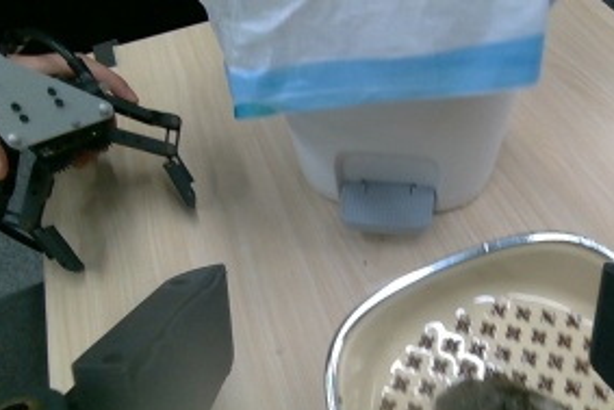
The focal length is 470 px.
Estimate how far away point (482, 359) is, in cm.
20.5
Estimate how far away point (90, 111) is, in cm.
29.0
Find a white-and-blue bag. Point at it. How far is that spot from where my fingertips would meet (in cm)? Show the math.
Where the fingertips would meet: at (407, 287), depth: about 11.2 cm
White-and-blue bag: at (317, 53), depth: about 21.4 cm
Forward = object depth - fingertip depth = 21.4 - 11.2 = 10.2 cm
Right of the fingertips: about -3.3 cm
Down from the fingertips: about -10.1 cm
Straight-line distance = sqrt(forward^2 + right^2 + down^2) = sqrt(10.2^2 + (-3.3)^2 + (-10.1)^2) = 14.7 cm
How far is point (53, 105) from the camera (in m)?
0.284
